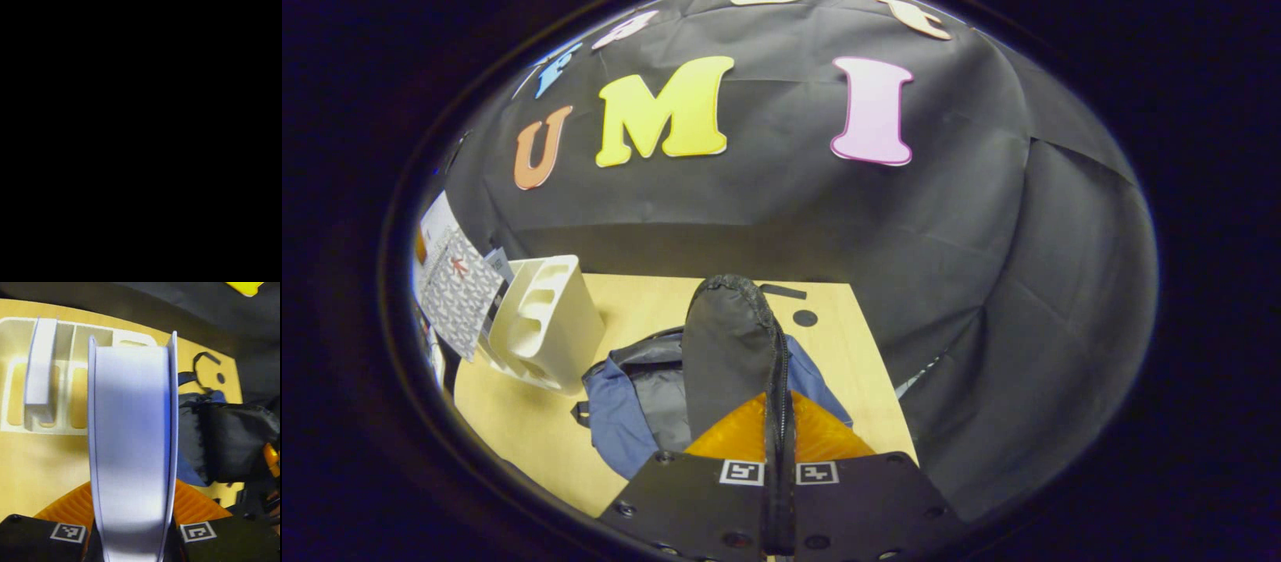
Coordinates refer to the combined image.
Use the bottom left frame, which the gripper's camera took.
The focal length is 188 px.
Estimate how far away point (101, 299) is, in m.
0.496
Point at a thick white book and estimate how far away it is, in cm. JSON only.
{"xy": [132, 443], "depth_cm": 8.9}
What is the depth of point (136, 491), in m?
0.087
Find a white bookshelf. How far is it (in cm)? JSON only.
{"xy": [14, 378], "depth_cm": 42.3}
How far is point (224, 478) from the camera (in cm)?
48.3
